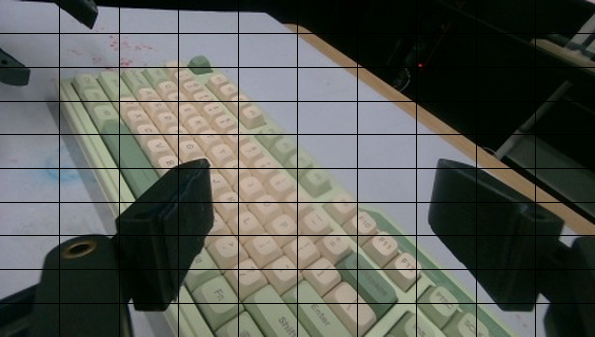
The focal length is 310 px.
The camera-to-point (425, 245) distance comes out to 26.1 centimeters.
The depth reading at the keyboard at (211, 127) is 24.7 centimeters.
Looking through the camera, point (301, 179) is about 22.8 centimeters away.
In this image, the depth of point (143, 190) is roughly 18.6 centimeters.
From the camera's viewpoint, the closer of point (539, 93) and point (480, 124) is point (539, 93).
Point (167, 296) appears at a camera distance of 6.9 centimeters.
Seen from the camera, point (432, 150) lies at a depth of 38.4 centimeters.
